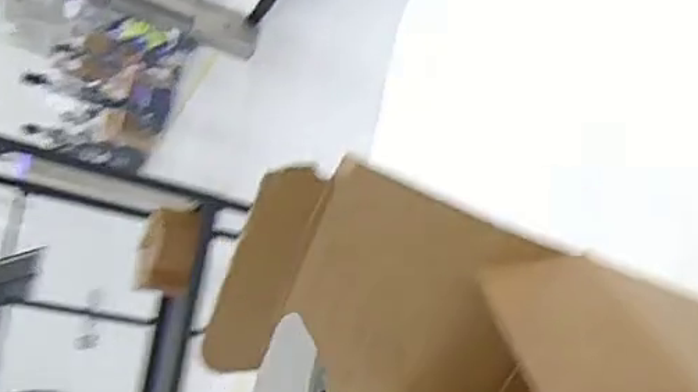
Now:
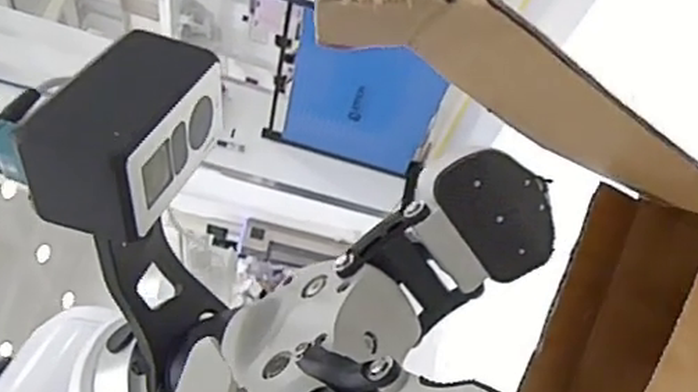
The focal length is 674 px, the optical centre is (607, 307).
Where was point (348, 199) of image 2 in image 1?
out of view
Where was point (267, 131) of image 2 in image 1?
out of view
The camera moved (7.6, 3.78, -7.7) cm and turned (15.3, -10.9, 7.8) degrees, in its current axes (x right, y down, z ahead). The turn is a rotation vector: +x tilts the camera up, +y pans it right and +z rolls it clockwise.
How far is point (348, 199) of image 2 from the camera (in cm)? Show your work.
Match in image 1: out of view, so can't triangulate
Depth ≈ 401.2 cm
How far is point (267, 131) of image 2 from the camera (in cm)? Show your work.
Match in image 1: out of view, so can't triangulate
Depth ≈ 377.3 cm
